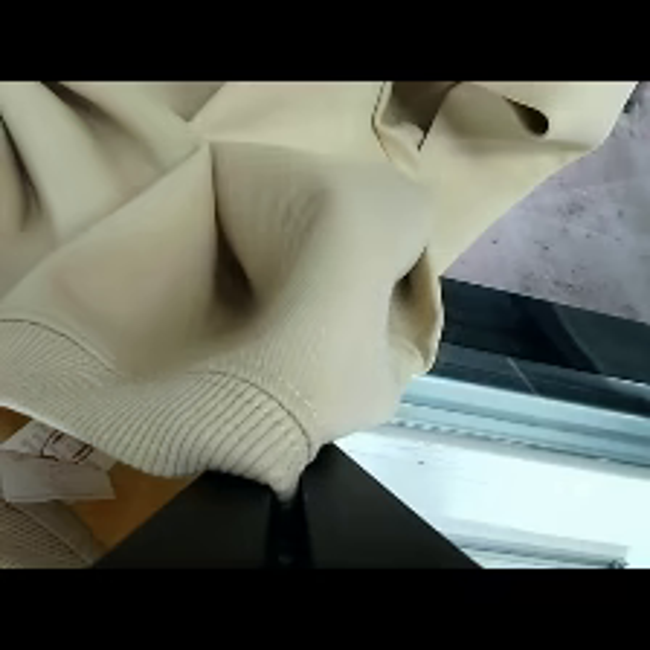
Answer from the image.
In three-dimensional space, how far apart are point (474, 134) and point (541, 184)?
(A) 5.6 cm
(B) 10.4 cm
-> A
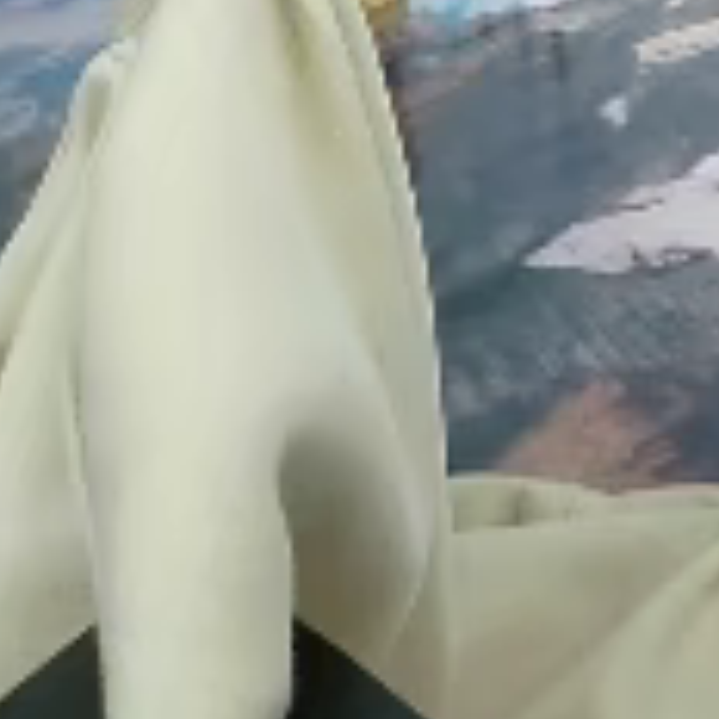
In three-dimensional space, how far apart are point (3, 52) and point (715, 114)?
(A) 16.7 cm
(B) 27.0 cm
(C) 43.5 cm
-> C
